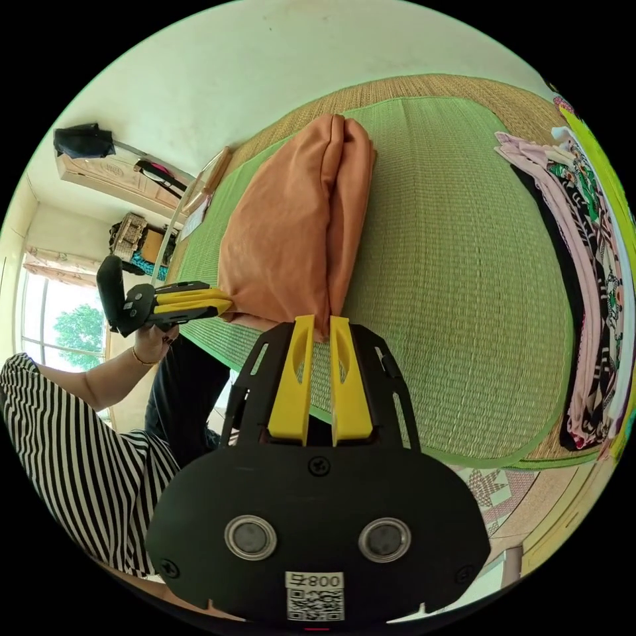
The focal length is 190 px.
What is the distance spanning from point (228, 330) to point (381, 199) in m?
0.38

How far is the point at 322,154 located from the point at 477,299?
0.29 meters

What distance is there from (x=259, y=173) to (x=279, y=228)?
20.1 cm

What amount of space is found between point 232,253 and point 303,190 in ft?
0.52

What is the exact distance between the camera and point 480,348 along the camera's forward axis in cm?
14.8

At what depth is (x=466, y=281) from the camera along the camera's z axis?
16.5 cm

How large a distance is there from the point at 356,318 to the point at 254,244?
18.5cm

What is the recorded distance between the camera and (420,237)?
197 mm

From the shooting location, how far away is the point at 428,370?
0.17 meters

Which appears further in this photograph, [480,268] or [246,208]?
[246,208]

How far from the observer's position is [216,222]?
0.57 m

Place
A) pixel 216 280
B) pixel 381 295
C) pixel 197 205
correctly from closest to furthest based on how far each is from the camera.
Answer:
pixel 381 295 < pixel 216 280 < pixel 197 205

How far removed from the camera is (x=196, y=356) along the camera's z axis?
0.49 metres

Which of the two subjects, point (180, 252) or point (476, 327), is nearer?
point (476, 327)

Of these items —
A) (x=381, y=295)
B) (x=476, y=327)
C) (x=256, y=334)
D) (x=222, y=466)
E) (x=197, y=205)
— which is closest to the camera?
(x=222, y=466)

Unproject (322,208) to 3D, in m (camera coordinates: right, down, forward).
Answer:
(0.002, -0.146, 0.214)

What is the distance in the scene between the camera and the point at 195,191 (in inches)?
30.06

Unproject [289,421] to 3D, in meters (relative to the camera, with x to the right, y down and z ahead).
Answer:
(-0.011, 0.037, 0.062)

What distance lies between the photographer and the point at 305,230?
0.712ft

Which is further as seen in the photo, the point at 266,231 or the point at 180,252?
the point at 180,252

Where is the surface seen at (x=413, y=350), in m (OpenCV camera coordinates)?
(0.100, 0.030, 0.184)

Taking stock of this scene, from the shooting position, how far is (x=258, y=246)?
0.25 meters

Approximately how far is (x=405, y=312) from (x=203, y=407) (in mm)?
589
